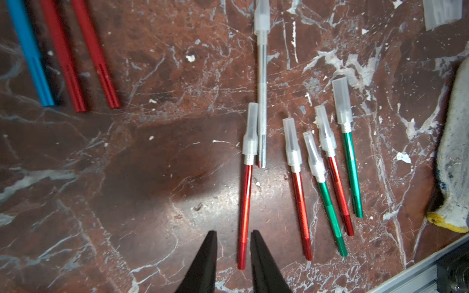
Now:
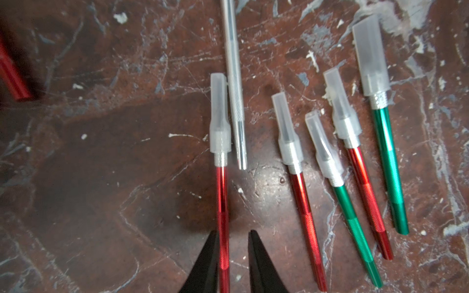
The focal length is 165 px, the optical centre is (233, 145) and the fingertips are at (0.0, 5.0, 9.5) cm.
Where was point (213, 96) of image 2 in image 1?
[249, 117]
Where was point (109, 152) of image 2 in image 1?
[168, 151]
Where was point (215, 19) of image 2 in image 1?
[251, 66]
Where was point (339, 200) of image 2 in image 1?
[321, 192]
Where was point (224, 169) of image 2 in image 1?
[251, 167]
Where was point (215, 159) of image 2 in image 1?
[245, 159]
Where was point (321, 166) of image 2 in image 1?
[311, 168]
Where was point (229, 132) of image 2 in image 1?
[257, 141]
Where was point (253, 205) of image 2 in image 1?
[266, 195]
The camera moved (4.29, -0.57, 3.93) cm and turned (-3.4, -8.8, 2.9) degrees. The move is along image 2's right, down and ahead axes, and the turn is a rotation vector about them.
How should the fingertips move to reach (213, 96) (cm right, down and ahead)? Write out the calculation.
In image 1: (249, 117)
Lens distortion: small
With the camera's turn undone = (249, 117) rotated by (3.4, 8.8, -2.9) degrees = (274, 104)
Disparity in x = 274 - 213 = 61 px
Pixels from centre = 274 - 233 = 41 px
Depth = (focal length * move right - pixels from centre * move ahead) / disparity = (165 * 4.29 - 41 * 3.93) / 61 = (707.85 - 161.13) / 61 = 546.72 / 61 = 9.0 cm
Right of the camera ~ -1.1 cm
Down from the camera ~ -2.5 cm
From the fingertips = (right, down, depth) - fingertips = (-1.1, -2.5, 9.0) - (0.0, 5.0, 9.5) = (-1.1, -7.5, -0.5) cm
Between the fingers? no
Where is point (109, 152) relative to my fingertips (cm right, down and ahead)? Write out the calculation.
In image 1: (168, 151)
Lens distortion: small
With the camera's turn undone = (168, 151) rotated by (3.4, 8.8, -2.9) degrees = (196, 144)
Disparity in x = 196 - 109 = 87 px
Pixels from centre = 196 - 233 = -37 px
Depth = (focal length * move right - pixels from centre * move ahead) / disparity = (165 * 4.29 - (-37) * 3.93) / 87 = (707.85 - (-145.41)) / 87 = 853.26 / 87 = 9.8 cm
Right of the camera = (x - centre x) * depth / focal length = (109 - 233) * 9.8 / 165 = -7.4 cm
Down from the camera = (y - centre y) * depth / focal length = (152 - 145) * 9.8 / 165 = 0.4 cm
From the fingertips = (right, down, depth) - fingertips = (-7.4, 0.4, 9.8) - (0.0, 5.0, 9.5) = (-7.4, -4.6, 0.3) cm
Between the fingers? no
